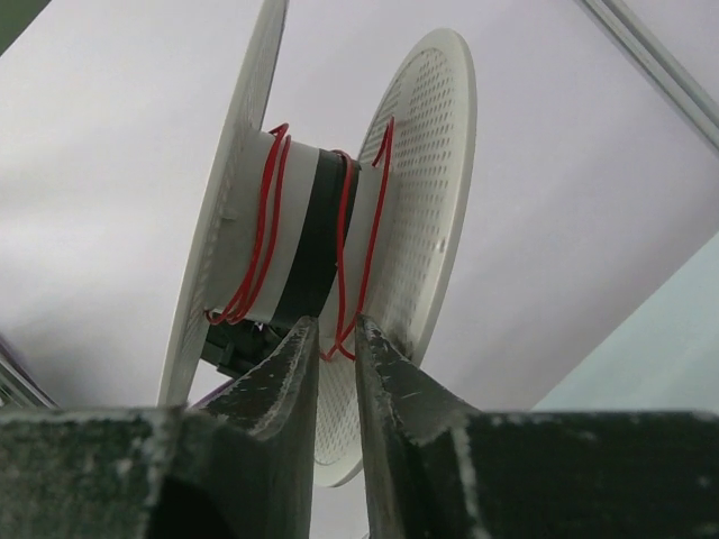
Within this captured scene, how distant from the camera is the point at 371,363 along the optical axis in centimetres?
10.6

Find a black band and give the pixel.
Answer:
(317, 236)

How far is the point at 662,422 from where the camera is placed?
0.035 meters

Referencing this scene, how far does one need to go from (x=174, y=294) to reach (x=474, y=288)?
0.470m

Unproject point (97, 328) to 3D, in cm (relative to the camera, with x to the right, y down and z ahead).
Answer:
(-41.7, 9.4, 74.6)

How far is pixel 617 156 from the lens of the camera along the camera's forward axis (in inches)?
29.70

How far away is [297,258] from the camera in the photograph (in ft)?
0.655

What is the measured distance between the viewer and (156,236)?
73.7 centimetres

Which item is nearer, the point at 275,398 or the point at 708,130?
the point at 275,398

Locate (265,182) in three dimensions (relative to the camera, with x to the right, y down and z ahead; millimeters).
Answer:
(-37, -34, 189)

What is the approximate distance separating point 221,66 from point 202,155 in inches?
5.35

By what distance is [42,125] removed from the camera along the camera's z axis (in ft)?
2.358

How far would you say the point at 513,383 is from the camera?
0.772m

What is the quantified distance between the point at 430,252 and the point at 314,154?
8.0cm

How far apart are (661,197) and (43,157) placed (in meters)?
0.959

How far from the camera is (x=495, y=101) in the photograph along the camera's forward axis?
0.741 m

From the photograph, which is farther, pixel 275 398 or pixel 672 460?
pixel 275 398

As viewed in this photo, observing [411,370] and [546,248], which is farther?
[546,248]
